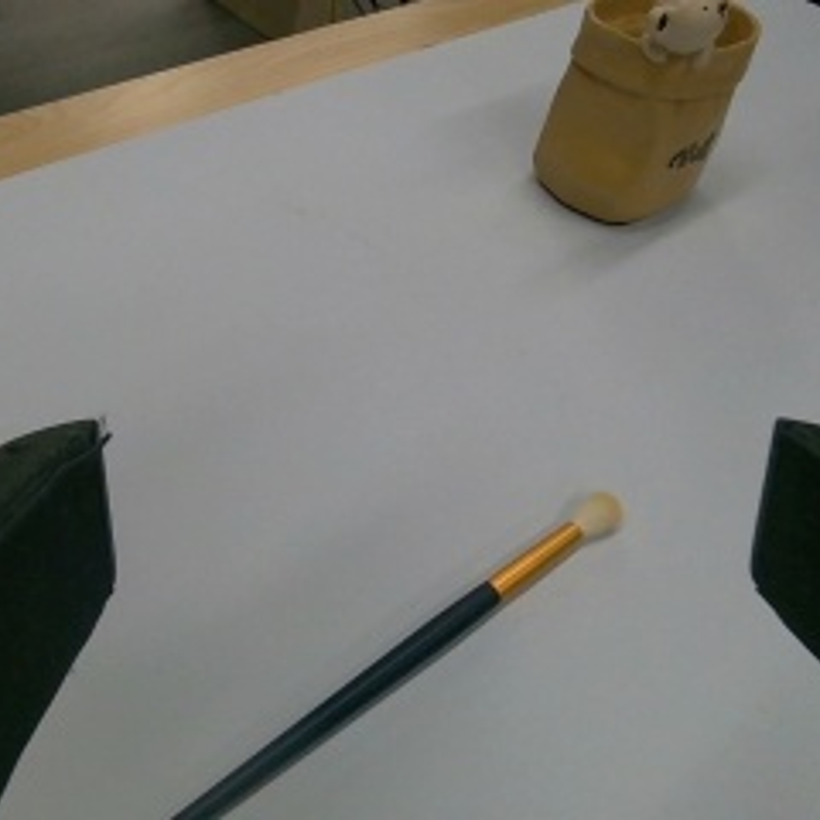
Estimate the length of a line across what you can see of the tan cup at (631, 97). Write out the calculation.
True size ≈ 7.0 cm
Opposite edges: (569, 73), (718, 132)
Size in the image = √((718 - 569)² + (132 - 73)²) = 160 px
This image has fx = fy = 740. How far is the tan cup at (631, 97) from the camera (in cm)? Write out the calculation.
Distance from the camera = focal length · true size / size in the image = 740 · 7.0 / 160 = 32.4 cm
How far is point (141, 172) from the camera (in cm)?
35.1
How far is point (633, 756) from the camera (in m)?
0.189
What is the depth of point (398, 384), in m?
0.271
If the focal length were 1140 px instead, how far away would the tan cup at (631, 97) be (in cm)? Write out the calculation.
Distance from the camera = focal length · true size / size in the image = 1140 · 7.0 / 160 = 49.9 cm
